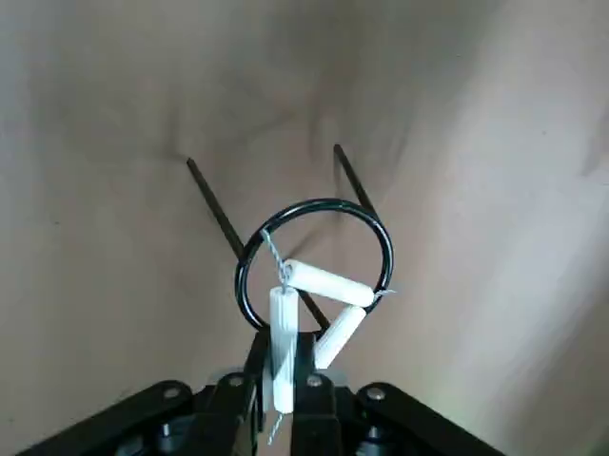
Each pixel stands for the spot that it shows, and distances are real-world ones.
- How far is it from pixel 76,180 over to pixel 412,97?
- 9.8 inches
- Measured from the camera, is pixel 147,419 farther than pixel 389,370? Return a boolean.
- False
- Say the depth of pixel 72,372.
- 12.0 inches
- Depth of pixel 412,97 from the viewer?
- 11.3 inches
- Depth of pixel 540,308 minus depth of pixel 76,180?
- 8.3 inches
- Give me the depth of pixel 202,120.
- 9.9 inches
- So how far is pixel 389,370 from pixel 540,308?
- 8.2 inches
